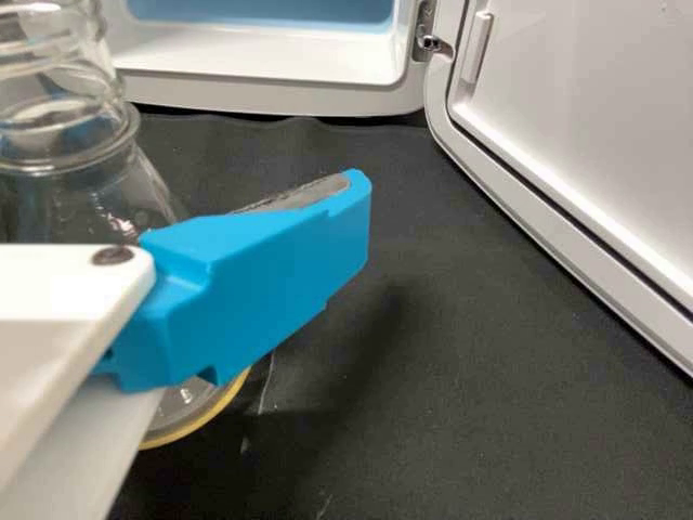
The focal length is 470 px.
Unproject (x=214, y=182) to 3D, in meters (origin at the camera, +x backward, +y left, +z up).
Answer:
(-0.281, 0.076, 0.047)

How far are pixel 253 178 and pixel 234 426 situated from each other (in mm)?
156

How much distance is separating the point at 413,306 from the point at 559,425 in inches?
2.96

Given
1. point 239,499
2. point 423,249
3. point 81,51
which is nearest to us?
point 81,51

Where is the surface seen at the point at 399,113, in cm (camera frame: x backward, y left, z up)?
(-32.9, -4.0, 10.3)

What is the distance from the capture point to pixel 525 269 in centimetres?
24.0

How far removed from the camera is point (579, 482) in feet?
0.546

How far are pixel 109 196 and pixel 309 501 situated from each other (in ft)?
0.376

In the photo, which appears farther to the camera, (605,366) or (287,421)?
(605,366)

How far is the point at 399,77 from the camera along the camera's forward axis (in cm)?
31.3

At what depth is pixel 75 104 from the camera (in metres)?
0.108

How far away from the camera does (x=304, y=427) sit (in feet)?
0.580

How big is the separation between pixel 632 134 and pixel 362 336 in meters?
0.137

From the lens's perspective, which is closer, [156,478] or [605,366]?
[156,478]

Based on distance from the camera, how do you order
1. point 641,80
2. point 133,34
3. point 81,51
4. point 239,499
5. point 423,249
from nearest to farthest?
point 81,51
point 239,499
point 641,80
point 423,249
point 133,34

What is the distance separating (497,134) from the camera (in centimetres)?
25.8

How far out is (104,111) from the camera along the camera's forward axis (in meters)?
0.112

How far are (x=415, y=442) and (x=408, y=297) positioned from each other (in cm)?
7.0

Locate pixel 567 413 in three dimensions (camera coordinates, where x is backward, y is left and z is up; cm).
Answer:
(-18.5, -8.8, -5.9)

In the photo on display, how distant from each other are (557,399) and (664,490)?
4.4cm

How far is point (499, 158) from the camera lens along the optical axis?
0.860 feet

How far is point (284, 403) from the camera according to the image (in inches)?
7.21

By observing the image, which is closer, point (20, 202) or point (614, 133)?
point (20, 202)
